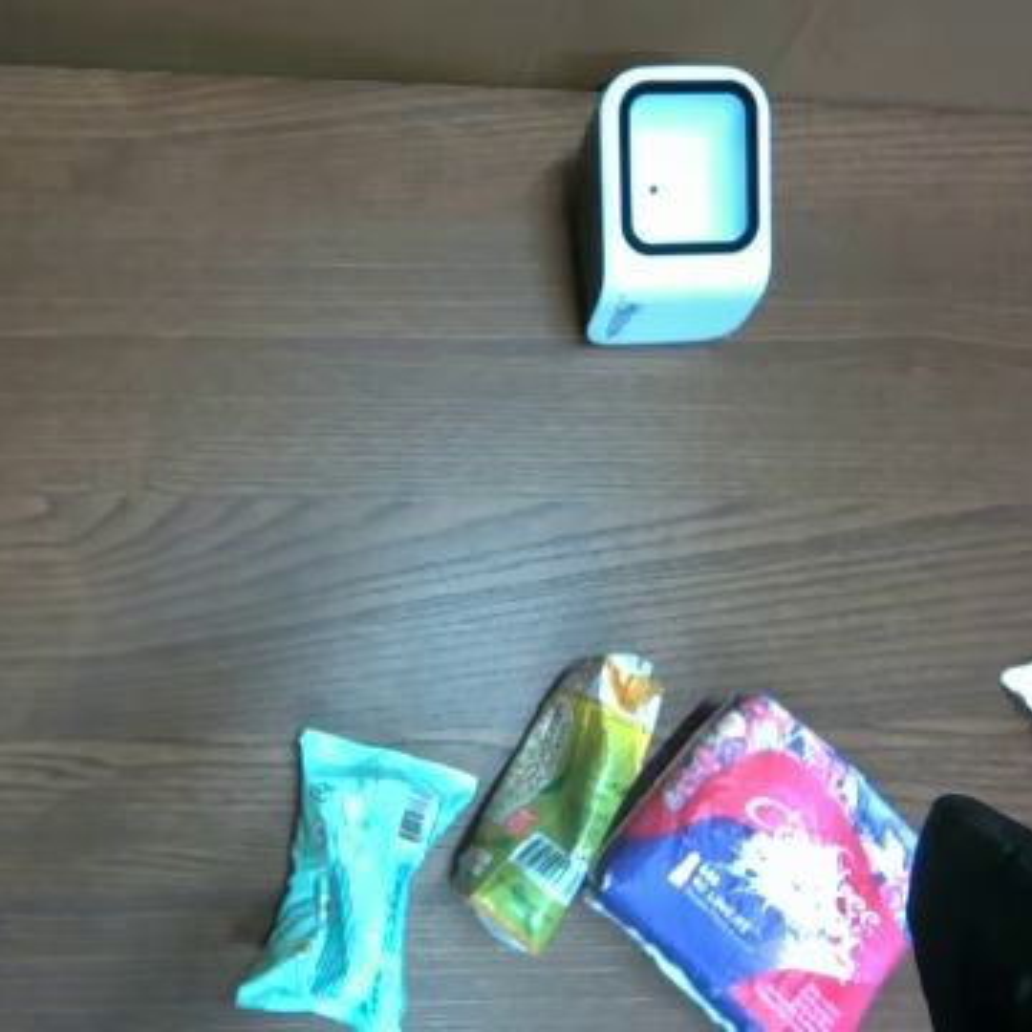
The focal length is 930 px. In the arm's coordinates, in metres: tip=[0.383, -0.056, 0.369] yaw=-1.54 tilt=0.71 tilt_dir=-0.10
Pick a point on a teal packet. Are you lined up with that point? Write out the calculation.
Teal packet: pixel (385, 801)
Spot straight below the gripper: (317, 771)
Error right in the image ≈ 0.032 m
Error up in the image ≈ -0.013 m
Image right, in the arm's axes = (cos(yaw), sin(yaw)) = (cos(-1.54), sin(-1.54)) = (0.031, -1.000)
Image up, in the arm's axes = (-sin(yaw), cos(yaw)) = (1.000, 0.031)
Move = error right * image right + error up * image up = 0.032 * (0.031, -1.000) + (-0.013) * (1.000, 0.031) = (-0.012, -0.032) m
Goal = tip + move = (0.383, -0.056) + (-0.012, -0.032) = (0.371, -0.088) m
Distance to move = sqrt((-0.012)^2 + (-0.032)^2) = 0.034 m
Lined up (within 0.02 m)? 0.034 >= 0.02, so no
